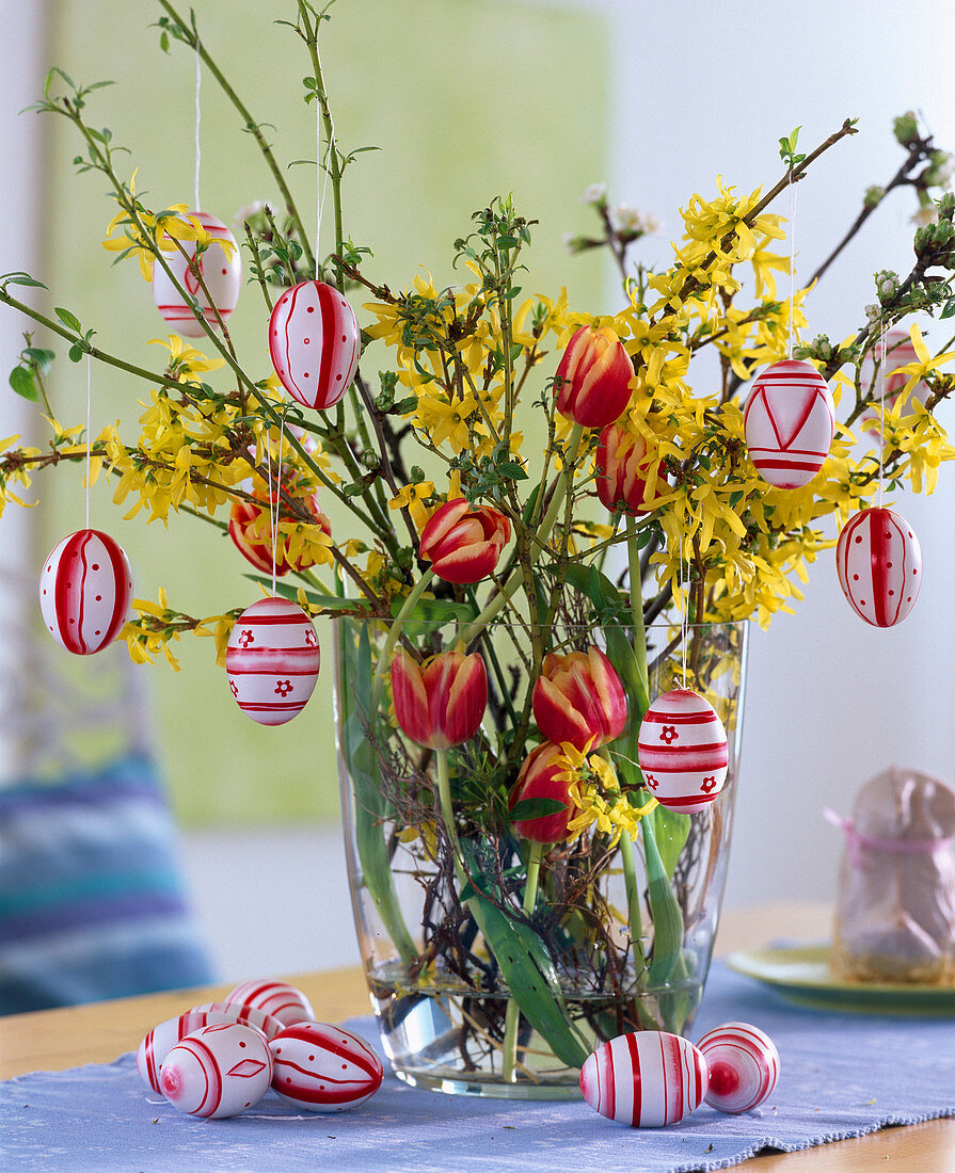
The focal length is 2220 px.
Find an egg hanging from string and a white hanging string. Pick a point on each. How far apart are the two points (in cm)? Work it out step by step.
Egg hanging from string: at (789, 423), depth ≈ 101.4 cm
White hanging string: at (792, 260), depth ≈ 112.2 cm
Offset in the image plane ≈ 9.2 cm
Depth offset = 112.2 - 101.4 = 10.8 cm
Distance = sqrt(offset in the image plane^2 + depth offset^2) = sqrt(9.2^2 + 10.8^2) = 14.2 cm
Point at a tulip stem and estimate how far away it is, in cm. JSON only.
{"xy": [511, 998], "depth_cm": 108.0}
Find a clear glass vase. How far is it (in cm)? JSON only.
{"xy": [473, 878], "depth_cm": 107.9}
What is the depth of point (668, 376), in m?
1.05
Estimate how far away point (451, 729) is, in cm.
106.0
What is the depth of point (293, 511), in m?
1.09
